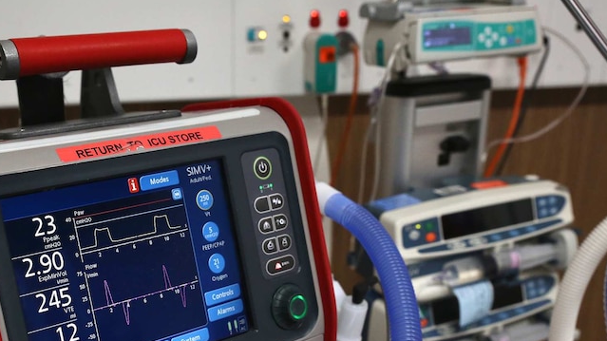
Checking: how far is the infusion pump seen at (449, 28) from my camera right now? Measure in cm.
106.4 centimeters.
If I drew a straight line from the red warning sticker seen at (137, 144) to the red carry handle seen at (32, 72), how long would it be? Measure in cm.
8.7 centimeters.
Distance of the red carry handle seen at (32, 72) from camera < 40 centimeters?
Nope.
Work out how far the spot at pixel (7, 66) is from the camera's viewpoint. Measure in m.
0.678 meters.
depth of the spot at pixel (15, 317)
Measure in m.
0.645 meters.
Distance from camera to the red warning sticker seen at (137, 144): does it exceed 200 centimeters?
Nope.
